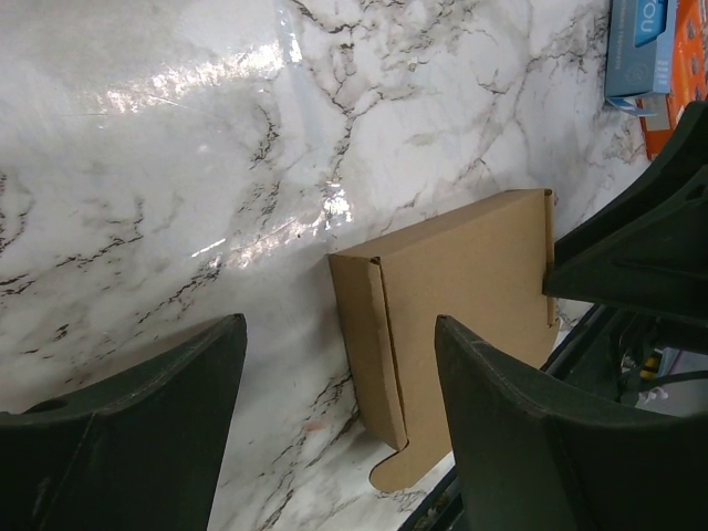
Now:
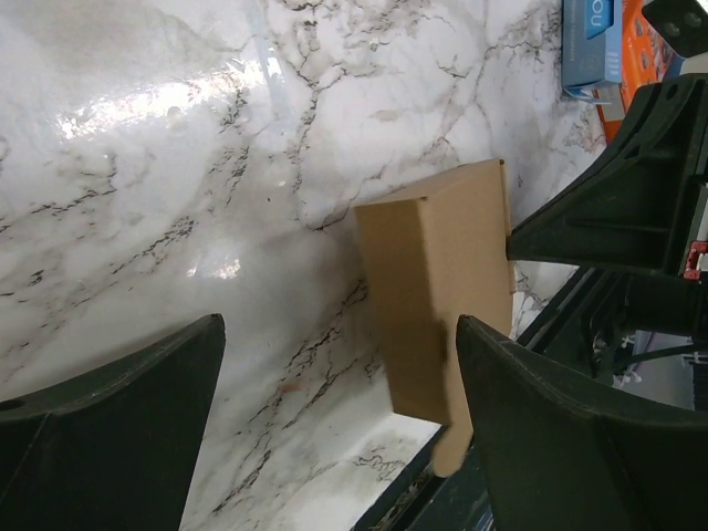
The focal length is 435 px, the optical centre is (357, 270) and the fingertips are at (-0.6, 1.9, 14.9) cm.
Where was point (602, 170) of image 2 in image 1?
[657, 207]
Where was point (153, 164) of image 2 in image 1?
[180, 207]
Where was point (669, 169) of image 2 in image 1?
out of view
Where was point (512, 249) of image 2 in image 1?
[550, 286]
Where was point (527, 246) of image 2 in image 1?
[566, 283]
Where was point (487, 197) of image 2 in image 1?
[526, 228]
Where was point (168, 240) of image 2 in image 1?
[195, 285]
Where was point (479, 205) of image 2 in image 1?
[518, 239]
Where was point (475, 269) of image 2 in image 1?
[511, 308]
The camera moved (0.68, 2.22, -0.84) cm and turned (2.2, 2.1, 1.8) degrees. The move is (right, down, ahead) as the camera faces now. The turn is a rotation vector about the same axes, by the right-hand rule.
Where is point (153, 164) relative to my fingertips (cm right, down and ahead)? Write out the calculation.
Same point in image 1: (180, 207)
Lens distortion: small
Corrected for the turn = (180, 207) rotated by (-2.2, -2.1, -1.8) degrees = (160, 229)
Parallax in y = 229 - 164 = 65 px
Pixels from centre = 229 - 270 = -41 px
Depth = (focal length · move down - pixels from centre · move ahead) / parallax = (435 · 2.22 - (-41) · (-0.84)) / 65 = (965.7 - 34.44) / 65 = 931.26 / 65 = 14.3 cm
Right of the camera = (x - centre x) · depth / focal length = (153 - 357) · 14.3 / 435 = -6.7 cm
Down from the camera = (y - centre y) · depth / focal length = (164 - 270) · 14.3 / 435 = -3.5 cm
From the fingertips = (right, down, depth) - fingertips = (-6.7, -3.5, 14.3) - (-0.6, 1.9, 14.9) = (-6.1, -5.4, -0.6) cm
Is that point where the fingertips would close? no
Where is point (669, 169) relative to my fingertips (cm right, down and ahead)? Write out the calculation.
Same point in image 1: out of view, so can't triangulate
Depth ≈ 22.1 cm
Right of the camera ≈ 16.1 cm
Down from the camera ≈ -5.2 cm
From the fingertips = (right, down, depth) - fingertips = (16.1, -5.2, 22.1) - (-0.6, 1.9, 14.9) = (16.7, -7.1, 7.2) cm
Is that point where the fingertips would close? no
